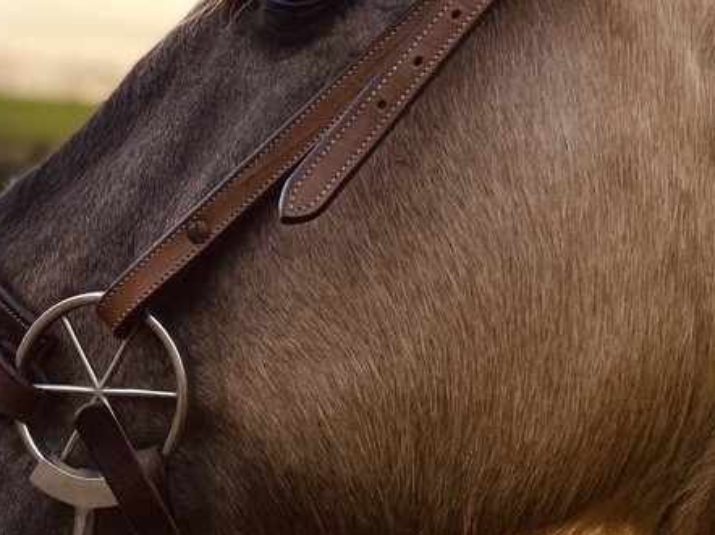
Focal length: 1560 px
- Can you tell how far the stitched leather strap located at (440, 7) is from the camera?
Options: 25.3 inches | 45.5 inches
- 25.3 inches
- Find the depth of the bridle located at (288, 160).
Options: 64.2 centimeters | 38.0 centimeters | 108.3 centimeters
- 64.2 centimeters
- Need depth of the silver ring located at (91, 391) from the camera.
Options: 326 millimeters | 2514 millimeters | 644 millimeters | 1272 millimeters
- 644 millimeters
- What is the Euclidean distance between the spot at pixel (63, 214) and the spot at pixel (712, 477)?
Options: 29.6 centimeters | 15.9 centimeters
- 29.6 centimeters
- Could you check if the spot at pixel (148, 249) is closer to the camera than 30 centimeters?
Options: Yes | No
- No
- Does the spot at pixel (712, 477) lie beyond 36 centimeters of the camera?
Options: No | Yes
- Yes
